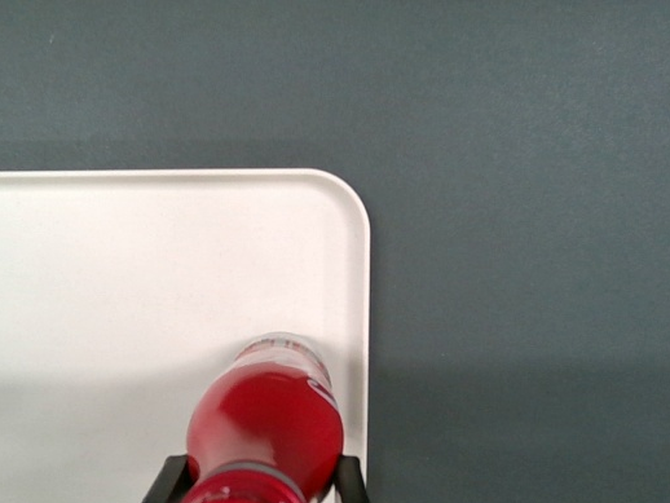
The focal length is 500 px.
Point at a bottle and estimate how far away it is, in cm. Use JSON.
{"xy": [265, 426], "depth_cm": 14.2}
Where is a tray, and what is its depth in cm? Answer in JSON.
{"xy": [56, 313], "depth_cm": 28.7}
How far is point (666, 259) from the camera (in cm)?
28.3
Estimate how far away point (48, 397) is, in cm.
29.3
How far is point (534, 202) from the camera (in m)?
0.280
